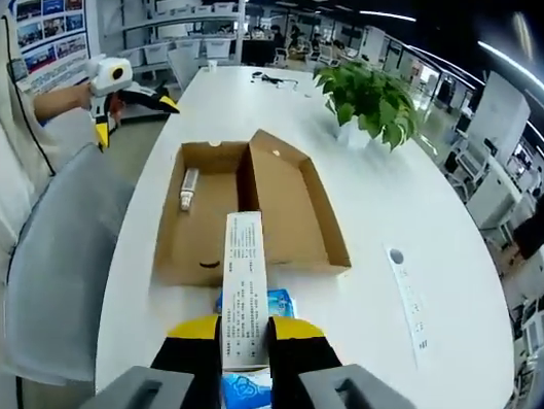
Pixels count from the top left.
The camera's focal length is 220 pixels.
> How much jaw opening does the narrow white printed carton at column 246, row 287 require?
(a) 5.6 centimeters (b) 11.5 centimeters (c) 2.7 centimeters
(c) 2.7 centimeters
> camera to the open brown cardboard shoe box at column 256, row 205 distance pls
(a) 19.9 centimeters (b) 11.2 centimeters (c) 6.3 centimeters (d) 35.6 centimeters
(d) 35.6 centimeters
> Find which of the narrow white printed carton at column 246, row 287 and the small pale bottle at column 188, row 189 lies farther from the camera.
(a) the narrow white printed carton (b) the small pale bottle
(b) the small pale bottle
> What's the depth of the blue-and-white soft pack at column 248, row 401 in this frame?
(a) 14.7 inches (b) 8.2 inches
(b) 8.2 inches
